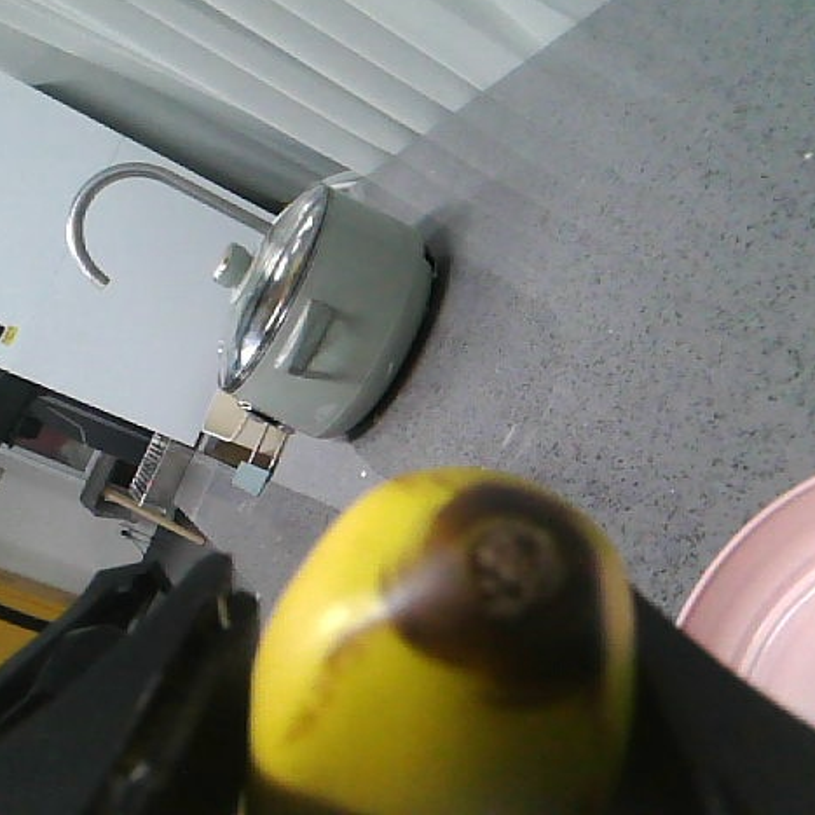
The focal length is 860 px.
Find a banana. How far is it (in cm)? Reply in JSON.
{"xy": [444, 667], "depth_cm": 7.0}
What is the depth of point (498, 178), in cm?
83.6
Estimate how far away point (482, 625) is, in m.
0.071
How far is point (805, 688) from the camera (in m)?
0.310
